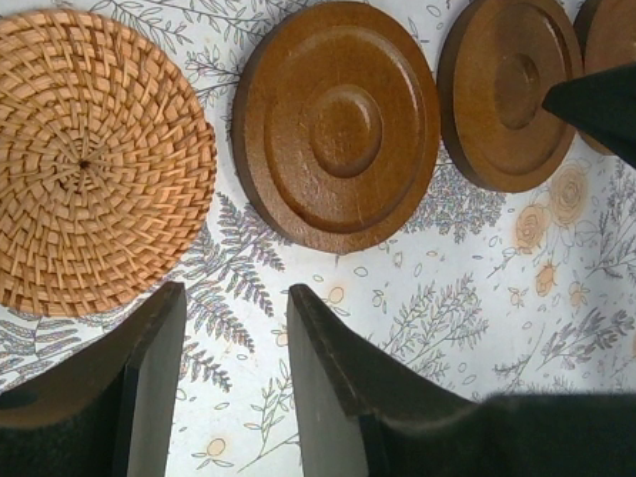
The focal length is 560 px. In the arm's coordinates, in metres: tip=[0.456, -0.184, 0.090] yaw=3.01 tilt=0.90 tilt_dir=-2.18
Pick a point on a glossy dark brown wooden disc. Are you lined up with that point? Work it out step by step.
Glossy dark brown wooden disc: at (337, 122)
Where the gripper would land if it went straight down: (143, 255)
Offset right in the image ≈ 0.090 m
Offset up in the image ≈ 0.054 m
Image right, in the arm's axes = (cos(yaw), sin(yaw)) = (cos(3.01), sin(3.01)) = (-0.991, 0.131)
Image up, in the arm's axes = (-sin(yaw), cos(yaw)) = (-0.131, -0.991)
Move = offset right × image right + offset up × image up = 0.090 × (-0.991, 0.131) + 0.054 × (-0.131, -0.991) = (-0.096, -0.042) m
Target = tip + move = (0.456, -0.184) + (-0.096, -0.042) = (0.360, -0.226) m
Length of the move = √((-0.096)² + (-0.042)²) = 0.105 m
Lined up (within 0.02 m)? 0.105 ≥ 0.02, so no
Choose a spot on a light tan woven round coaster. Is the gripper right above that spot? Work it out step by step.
Light tan woven round coaster: at (62, 140)
Where the gripper would land if it went straight down: (143, 255)
Offset right in the image ≈ -0.029 m
Offset up in the image ≈ 0.043 m
Image right, in the arm's axes = (cos(yaw), sin(yaw)) = (cos(3.01), sin(3.01)) = (-0.991, 0.131)
Image up, in the arm's axes = (-sin(yaw), cos(yaw)) = (-0.131, -0.991)
Move = offset right × image right + offset up × image up = -0.029 × (-0.991, 0.131) + 0.043 × (-0.131, -0.991) = (0.023, -0.046) m
Target = tip + move = (0.456, -0.184) + (0.023, -0.046) = (0.479, -0.230) m
Length of the move = √(0.023² + (-0.046)²) = 0.051 m
Lined up (within 0.02 m)? 0.051 ≥ 0.02, so no
